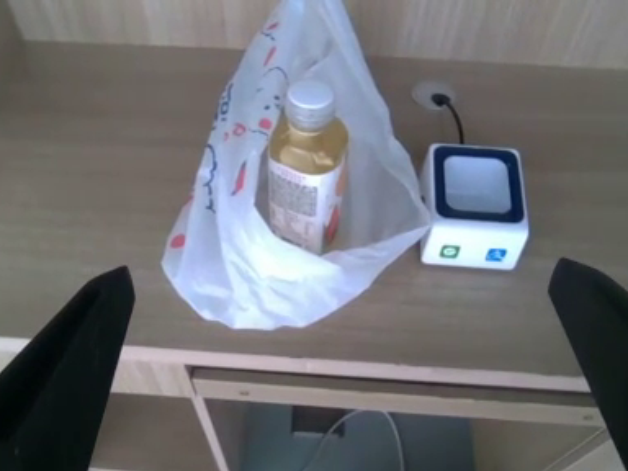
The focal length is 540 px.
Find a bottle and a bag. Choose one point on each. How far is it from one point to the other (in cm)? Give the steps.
Bottle: at (309, 138), depth ≈ 42.7 cm
Bag: at (259, 285), depth ≈ 44.1 cm
Difference across the image ≈ 12.3 cm
Depth difference = 44.1 - 42.7 = 1.4 cm
Straight-line distance = √(difference across the image² + depth difference²) = √(12.3² + 1.4²) = 12.4 cm
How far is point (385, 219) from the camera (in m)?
0.529
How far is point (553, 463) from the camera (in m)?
0.786
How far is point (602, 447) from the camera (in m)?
0.668
